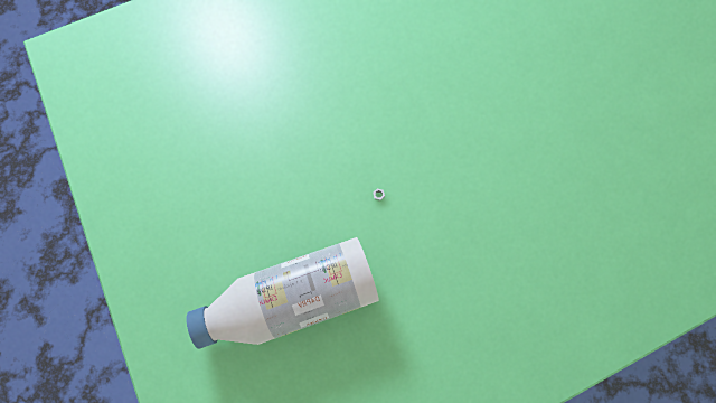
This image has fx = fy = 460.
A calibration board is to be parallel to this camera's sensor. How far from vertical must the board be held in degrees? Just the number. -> 73
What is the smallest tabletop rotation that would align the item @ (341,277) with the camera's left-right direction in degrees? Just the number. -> 19
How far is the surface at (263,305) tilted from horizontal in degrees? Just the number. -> 7
